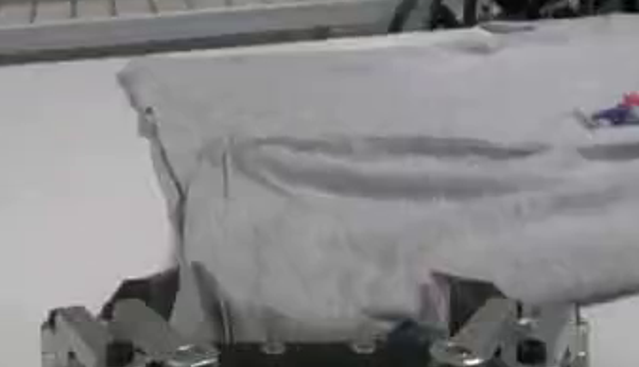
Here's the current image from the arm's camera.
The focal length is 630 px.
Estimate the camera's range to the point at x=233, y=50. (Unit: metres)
0.522 m, roughly.
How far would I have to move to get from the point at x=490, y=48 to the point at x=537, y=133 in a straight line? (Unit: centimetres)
Just about 16.8 cm.
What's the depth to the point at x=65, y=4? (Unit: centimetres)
The point at x=65, y=4 sits about 92.2 cm away.
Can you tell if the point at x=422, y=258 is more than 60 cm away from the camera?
No
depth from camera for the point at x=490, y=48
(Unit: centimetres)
About 53.7 cm from the camera.
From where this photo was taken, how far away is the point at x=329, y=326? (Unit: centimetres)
The point at x=329, y=326 sits about 23.2 cm away.
